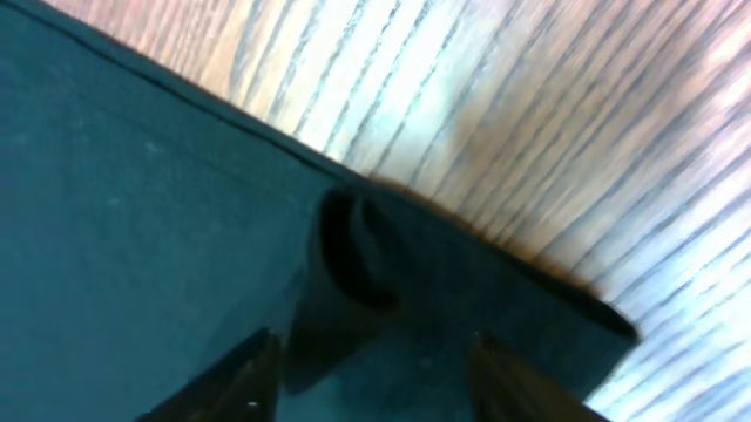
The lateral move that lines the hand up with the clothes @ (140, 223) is 10 cm to the left.
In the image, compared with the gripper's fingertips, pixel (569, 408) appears lower.
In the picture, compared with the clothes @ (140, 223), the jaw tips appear lower.
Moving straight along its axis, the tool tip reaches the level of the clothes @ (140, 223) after 7 cm.
